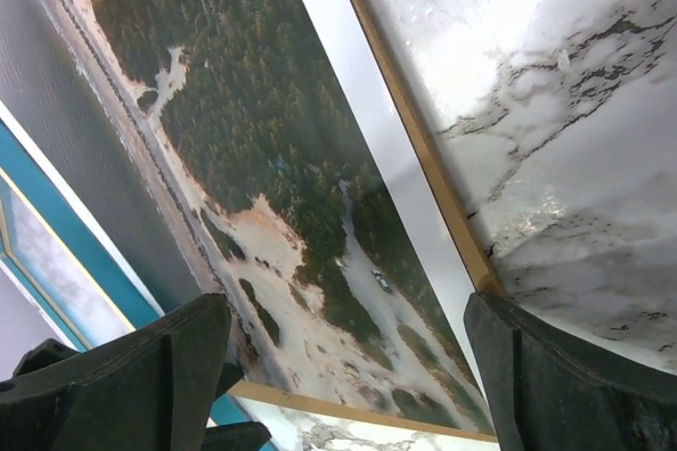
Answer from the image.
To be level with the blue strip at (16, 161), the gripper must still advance 177 mm.
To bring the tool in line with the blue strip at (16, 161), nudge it left.
